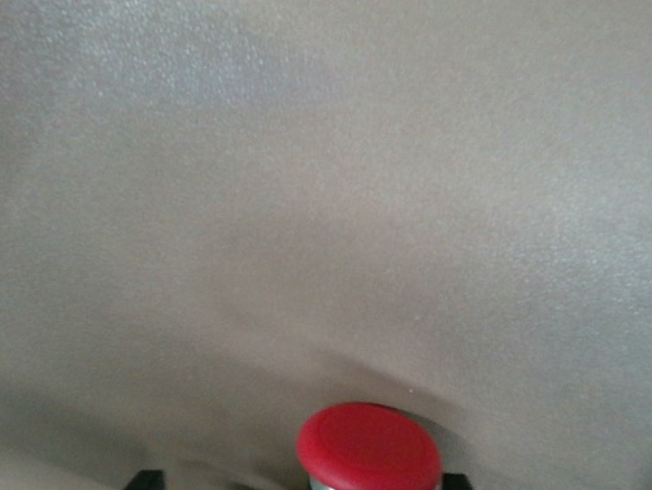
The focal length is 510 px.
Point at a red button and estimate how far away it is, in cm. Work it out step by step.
Pixel: (361, 450)
Opposite edges: (302, 429), (439, 475)
Span in the image = sqrt((439 - 302)^2 + (475 - 429)^2) = 145 px
Physical span: about 3.7 cm
Distance = focal length * physical span / span in the image = 510 * 3.7 / 145 = 13.0 cm
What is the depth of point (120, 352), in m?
0.14
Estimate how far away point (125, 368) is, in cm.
14.6
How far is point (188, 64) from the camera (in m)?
0.12
